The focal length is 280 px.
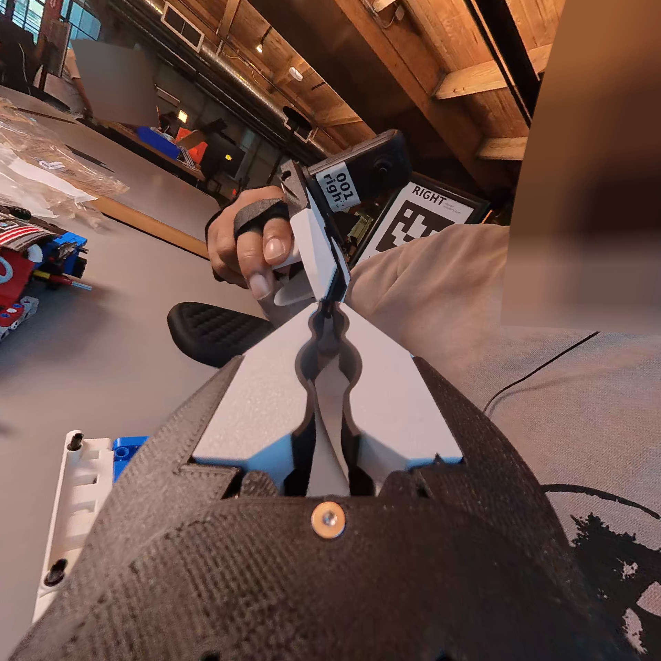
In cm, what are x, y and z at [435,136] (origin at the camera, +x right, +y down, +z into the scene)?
(151.6, -281.0, 400.9)

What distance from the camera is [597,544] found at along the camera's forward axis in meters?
0.162

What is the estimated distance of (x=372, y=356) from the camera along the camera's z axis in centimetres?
9.6

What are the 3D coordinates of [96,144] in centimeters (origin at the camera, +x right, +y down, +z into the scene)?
(-79.7, -63.4, 94.3)

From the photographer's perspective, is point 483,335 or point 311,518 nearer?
point 311,518

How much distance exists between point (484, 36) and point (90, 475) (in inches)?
147.17

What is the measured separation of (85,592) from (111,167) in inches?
40.12

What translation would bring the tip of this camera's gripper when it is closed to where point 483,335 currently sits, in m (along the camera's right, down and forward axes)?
(0.140, 0.019, 0.101)

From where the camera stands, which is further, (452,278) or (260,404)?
(452,278)

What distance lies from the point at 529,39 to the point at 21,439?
14.293ft

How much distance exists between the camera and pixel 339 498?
0.174 feet

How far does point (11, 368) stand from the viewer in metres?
0.190

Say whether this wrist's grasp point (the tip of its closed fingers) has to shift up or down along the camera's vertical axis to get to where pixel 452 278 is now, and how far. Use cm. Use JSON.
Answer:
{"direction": "up", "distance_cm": 4.4}

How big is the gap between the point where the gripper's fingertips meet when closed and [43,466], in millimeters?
183

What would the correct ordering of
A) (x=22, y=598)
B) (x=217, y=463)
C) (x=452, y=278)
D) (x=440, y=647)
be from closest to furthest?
1. (x=440, y=647)
2. (x=217, y=463)
3. (x=22, y=598)
4. (x=452, y=278)

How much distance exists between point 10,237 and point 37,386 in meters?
0.107

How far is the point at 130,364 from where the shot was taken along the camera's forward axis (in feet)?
0.822

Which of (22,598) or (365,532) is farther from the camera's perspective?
(22,598)

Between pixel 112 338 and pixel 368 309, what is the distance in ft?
0.957

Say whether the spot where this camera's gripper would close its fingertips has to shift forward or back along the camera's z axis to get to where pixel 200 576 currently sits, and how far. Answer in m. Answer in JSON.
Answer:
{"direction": "back", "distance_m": 0.109}

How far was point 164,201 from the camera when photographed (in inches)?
29.58

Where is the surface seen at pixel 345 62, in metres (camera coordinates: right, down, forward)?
(0.191, -3.422, 3.537)

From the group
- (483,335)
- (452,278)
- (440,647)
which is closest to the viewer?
(440,647)

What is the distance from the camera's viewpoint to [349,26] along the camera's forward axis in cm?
311.7

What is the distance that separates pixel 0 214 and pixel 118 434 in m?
0.201

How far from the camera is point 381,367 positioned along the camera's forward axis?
91 millimetres

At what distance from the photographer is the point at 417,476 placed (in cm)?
6.1
